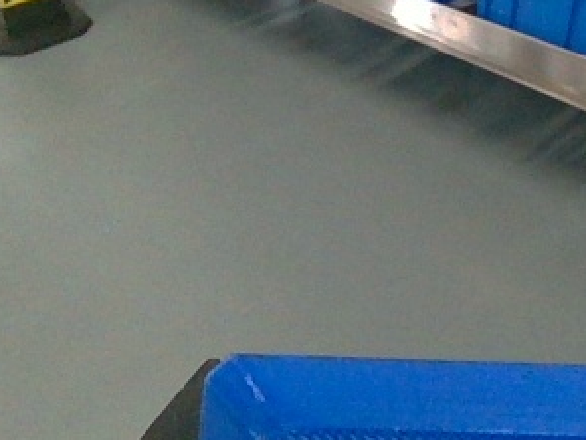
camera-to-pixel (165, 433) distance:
8.2 cm
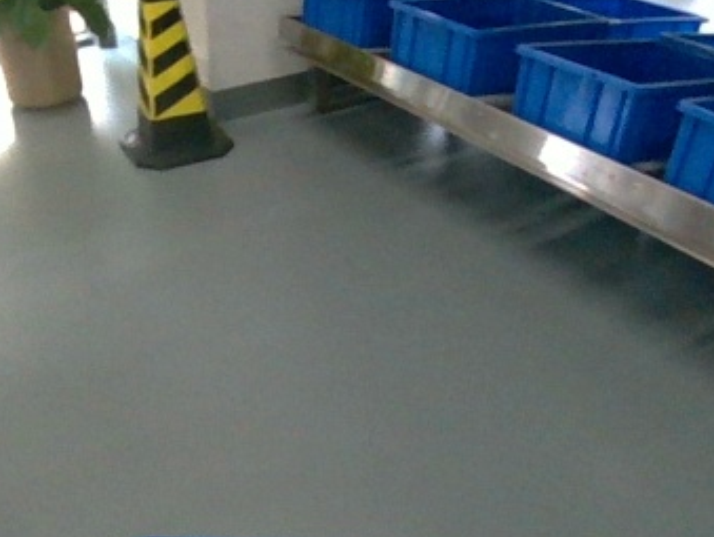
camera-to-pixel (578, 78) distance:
193.0 cm
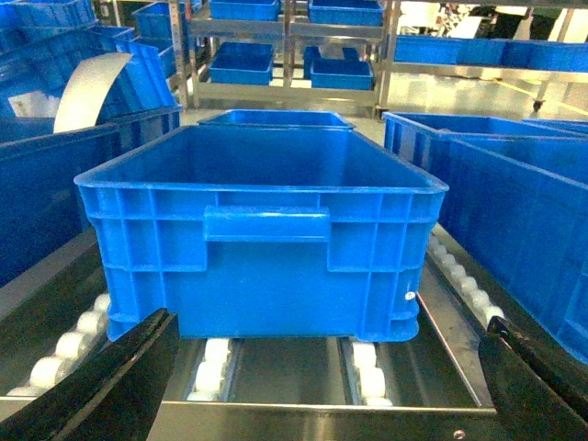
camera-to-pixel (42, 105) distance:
71.4 cm
